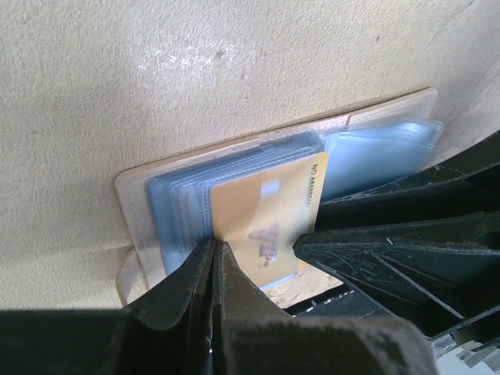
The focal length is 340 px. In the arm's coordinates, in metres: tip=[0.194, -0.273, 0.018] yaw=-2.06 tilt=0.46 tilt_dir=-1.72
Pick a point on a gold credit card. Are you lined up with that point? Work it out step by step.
Gold credit card: at (265, 205)
Spot straight below the gripper: (202, 224)
Offset right in the image ≈ 0.025 m
Offset up in the image ≈ 0.013 m
Image right, in the arm's axes = (cos(yaw), sin(yaw)) = (cos(-2.06), sin(-2.06)) = (-0.470, -0.883)
Image up, in the arm's axes = (-sin(yaw), cos(yaw)) = (0.883, -0.470)
Move = offset right * image right + offset up * image up = 0.025 * (-0.470, -0.883) + 0.013 * (0.883, -0.470) = (0.000, -0.028) m
Goal = tip + move = (0.194, -0.273) + (0.000, -0.028) = (0.194, -0.301) m
Length of the move = sqrt(0.000^2 + (-0.028)^2) = 0.028 m
Lined up (within 0.02 m)? 0.028 >= 0.02, so no
